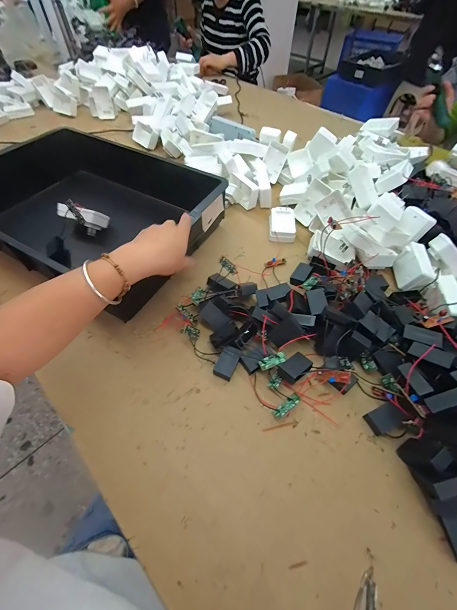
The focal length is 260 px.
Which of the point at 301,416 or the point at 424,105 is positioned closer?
the point at 301,416

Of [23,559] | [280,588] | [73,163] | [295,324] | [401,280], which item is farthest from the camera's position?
[73,163]

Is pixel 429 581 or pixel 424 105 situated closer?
pixel 429 581

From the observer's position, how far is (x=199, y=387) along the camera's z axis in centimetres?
38.0

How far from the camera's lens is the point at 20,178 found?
0.61 metres

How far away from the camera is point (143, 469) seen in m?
0.32

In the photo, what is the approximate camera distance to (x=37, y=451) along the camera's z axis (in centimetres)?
102.9

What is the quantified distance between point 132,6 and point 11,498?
253.9 cm

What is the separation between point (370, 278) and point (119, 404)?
0.48m

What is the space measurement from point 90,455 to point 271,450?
23.1 cm

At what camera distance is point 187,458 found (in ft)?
1.08

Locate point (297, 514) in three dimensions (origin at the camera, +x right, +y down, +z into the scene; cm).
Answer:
(8.0, 24.4, 30.0)

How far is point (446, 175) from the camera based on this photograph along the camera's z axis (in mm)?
660

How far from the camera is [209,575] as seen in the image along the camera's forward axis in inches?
10.60

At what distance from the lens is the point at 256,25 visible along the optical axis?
4.048 ft

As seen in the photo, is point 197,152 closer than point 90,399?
No

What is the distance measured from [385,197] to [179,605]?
685mm

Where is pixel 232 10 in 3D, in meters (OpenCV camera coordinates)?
(0.019, -1.512, 1.323)

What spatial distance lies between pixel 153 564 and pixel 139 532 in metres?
0.03

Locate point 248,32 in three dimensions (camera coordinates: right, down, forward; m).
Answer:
(0.101, -1.349, 1.273)

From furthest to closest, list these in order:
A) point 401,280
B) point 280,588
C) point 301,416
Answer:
point 401,280 → point 301,416 → point 280,588

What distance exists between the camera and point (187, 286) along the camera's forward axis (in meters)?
0.49

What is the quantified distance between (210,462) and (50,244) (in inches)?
19.58
